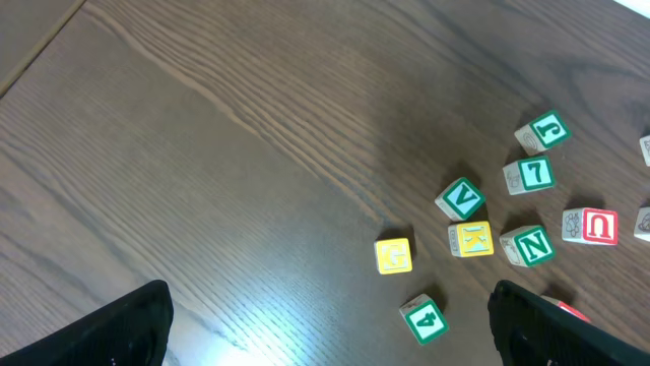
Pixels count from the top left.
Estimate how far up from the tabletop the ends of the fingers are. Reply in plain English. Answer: I'd estimate 25 centimeters.
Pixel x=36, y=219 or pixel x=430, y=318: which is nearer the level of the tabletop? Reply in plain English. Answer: Pixel x=36, y=219 is lower.
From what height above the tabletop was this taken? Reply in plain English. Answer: It's 35 centimeters up.
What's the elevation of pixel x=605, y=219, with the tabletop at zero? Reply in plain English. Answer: It's 3 centimeters up.
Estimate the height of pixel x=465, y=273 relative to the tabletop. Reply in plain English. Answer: It's 0 centimeters up.
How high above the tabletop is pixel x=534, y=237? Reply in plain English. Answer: Its height is 3 centimeters.
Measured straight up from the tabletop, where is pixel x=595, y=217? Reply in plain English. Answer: It's 3 centimeters up.
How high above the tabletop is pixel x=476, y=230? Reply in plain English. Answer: It's 3 centimeters up.
